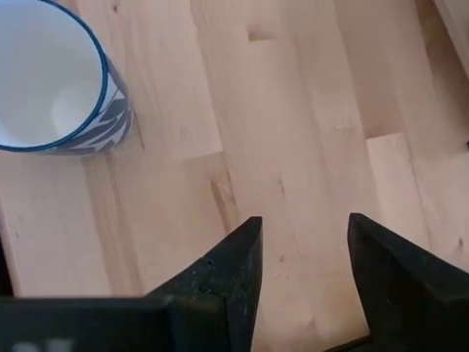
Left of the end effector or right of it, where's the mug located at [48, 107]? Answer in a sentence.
For the mug located at [48, 107], it's left.
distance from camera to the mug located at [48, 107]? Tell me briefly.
0.26 meters from the camera.
